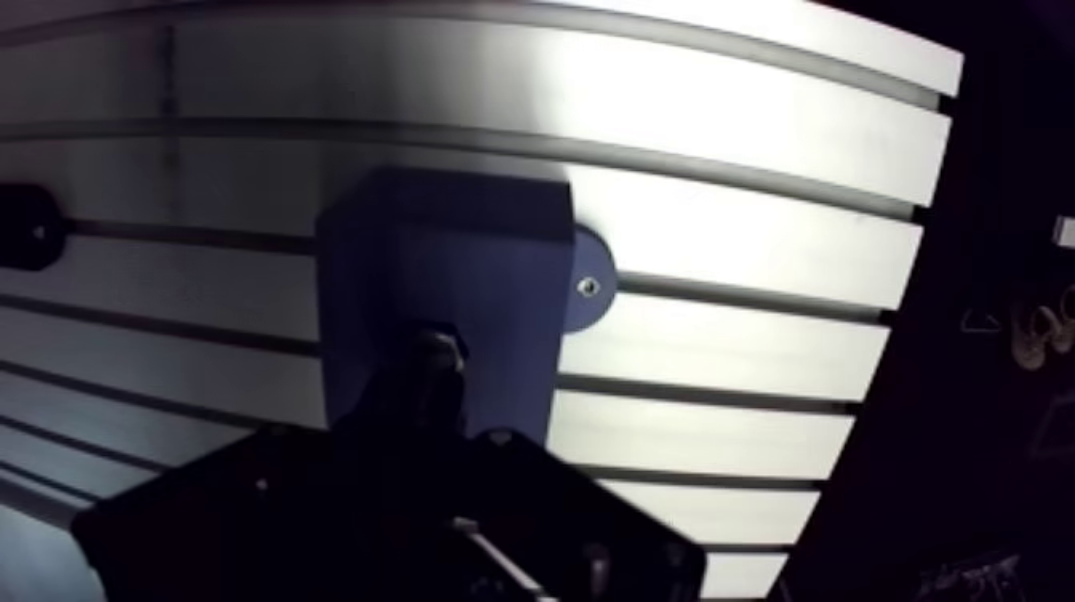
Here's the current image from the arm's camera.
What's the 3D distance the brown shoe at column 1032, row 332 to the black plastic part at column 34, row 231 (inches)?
71.0in.
